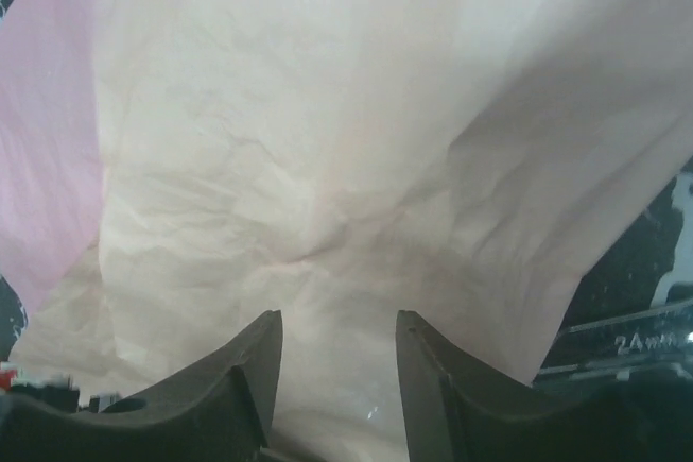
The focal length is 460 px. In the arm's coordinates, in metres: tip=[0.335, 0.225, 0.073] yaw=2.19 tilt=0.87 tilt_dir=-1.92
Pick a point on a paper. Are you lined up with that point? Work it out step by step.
Paper: pixel (376, 158)
Spot straight below the gripper: (409, 284)
Gap right in the picture ≈ -0.016 m
Gap up in the picture ≈ 0.052 m
Picture right, in the arm's axes = (cos(yaw), sin(yaw)) = (cos(2.19), sin(2.19)) = (-0.580, 0.814)
Picture up, in the arm's axes = (-sin(yaw), cos(yaw)) = (-0.814, -0.580)
Move = gap right × picture right + gap up × picture up = -0.016 × (-0.580, 0.814) + 0.052 × (-0.814, -0.580) = (-0.033, -0.043) m
Target = tip + move = (0.335, 0.225) + (-0.033, -0.043) = (0.302, 0.182) m
Length of the move = √((-0.033)² + (-0.043)²) = 0.054 m
Lined up (within 0.02 m)? 0.054 ≥ 0.02, so no
